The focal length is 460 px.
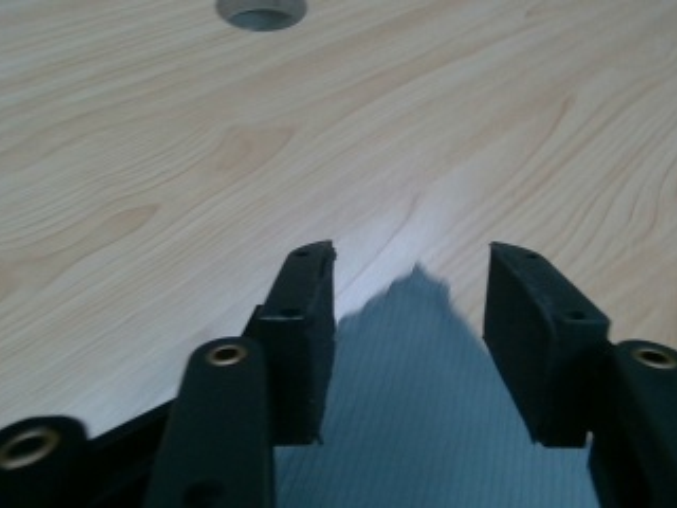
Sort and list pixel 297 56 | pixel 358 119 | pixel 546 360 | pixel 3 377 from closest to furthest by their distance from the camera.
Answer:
1. pixel 546 360
2. pixel 3 377
3. pixel 358 119
4. pixel 297 56

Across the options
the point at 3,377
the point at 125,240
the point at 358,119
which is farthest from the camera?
the point at 358,119

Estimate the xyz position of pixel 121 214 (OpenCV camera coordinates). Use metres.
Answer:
(-0.082, -0.015, 0.180)

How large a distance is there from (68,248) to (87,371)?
0.049 m

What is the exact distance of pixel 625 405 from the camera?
2.36 inches

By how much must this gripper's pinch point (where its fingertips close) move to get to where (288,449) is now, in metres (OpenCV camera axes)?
(-0.031, 0.051, 0.025)

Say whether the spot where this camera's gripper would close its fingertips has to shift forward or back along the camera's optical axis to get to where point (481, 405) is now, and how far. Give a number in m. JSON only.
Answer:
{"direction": "forward", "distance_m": 0.034}

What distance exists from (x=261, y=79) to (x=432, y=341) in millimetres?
152

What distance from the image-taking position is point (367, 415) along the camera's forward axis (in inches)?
5.67

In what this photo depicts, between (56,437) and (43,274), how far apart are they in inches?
4.94

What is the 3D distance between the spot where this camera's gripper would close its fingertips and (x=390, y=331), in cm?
5.1

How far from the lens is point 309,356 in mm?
77

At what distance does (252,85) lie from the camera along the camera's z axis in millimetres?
224

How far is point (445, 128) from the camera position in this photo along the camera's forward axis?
21.6cm

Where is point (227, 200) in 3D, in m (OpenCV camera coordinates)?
(-0.044, -0.021, 0.186)

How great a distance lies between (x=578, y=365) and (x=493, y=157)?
0.507 ft

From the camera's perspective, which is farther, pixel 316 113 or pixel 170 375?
pixel 316 113

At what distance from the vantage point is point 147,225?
178 millimetres

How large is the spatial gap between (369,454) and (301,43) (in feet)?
0.667

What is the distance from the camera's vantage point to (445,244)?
0.180 meters

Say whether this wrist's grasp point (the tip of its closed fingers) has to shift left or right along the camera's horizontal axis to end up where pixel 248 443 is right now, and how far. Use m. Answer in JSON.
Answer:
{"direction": "left", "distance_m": 0.027}

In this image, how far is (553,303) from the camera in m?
0.073

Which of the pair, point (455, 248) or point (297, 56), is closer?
point (455, 248)

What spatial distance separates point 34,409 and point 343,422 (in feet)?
0.302

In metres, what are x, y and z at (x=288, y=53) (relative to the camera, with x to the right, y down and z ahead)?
(-0.025, -0.103, 0.238)

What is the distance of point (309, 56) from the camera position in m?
0.238

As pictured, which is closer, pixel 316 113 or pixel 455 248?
pixel 455 248
